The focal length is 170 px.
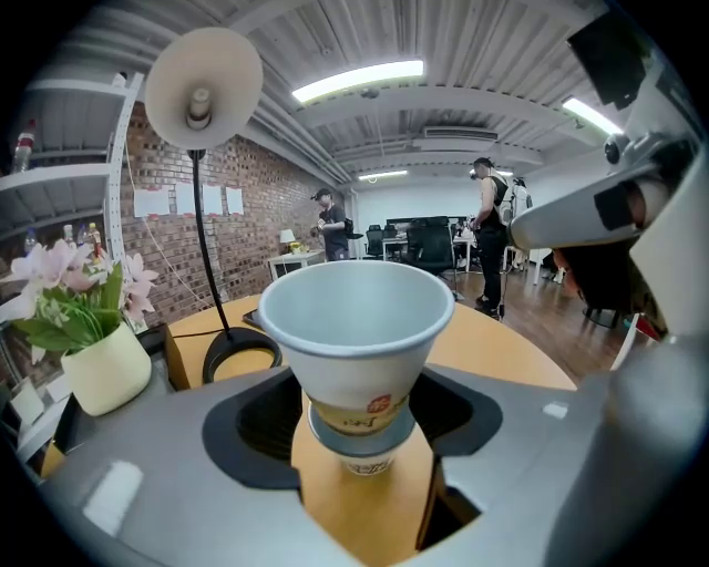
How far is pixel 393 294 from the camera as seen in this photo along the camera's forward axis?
0.104 m

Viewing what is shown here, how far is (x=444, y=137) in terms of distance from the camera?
2102 millimetres

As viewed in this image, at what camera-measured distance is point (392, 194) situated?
4.360 meters

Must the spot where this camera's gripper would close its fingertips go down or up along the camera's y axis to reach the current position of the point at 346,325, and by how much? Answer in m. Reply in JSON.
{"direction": "up", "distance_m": 0.023}

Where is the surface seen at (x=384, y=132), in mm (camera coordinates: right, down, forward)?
(619, -2839, 2495)

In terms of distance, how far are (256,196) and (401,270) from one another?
2317 millimetres

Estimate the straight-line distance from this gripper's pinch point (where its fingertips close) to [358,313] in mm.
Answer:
32

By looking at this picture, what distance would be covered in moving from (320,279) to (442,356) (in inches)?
9.74

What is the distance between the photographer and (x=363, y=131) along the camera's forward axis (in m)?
2.444

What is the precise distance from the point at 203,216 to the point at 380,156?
3372 millimetres

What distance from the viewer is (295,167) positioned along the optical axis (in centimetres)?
252.0

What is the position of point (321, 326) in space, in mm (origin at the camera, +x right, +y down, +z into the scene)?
(-20, 30, 108)

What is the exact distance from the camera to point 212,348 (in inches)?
10.17

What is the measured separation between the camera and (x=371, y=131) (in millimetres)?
2450

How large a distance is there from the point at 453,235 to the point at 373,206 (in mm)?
2970

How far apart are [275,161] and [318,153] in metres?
0.951

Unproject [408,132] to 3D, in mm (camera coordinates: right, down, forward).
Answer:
(1073, -2876, 2465)

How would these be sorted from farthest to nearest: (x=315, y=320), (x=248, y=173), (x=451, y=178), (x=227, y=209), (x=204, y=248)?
1. (x=451, y=178)
2. (x=248, y=173)
3. (x=227, y=209)
4. (x=204, y=248)
5. (x=315, y=320)

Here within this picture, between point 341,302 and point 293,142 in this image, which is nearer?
point 341,302

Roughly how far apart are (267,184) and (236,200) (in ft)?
2.079

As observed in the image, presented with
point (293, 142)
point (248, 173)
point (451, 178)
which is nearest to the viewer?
point (248, 173)

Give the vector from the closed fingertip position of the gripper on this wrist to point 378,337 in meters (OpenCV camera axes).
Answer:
(0.010, -0.015, 0.001)

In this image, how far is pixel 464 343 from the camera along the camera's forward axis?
25.7 cm

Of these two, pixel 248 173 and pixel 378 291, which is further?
pixel 248 173

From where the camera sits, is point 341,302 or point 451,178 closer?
point 341,302

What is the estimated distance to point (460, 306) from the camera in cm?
39.0

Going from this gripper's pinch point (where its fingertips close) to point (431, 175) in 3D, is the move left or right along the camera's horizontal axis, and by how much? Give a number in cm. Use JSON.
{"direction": "right", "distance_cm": 216.5}
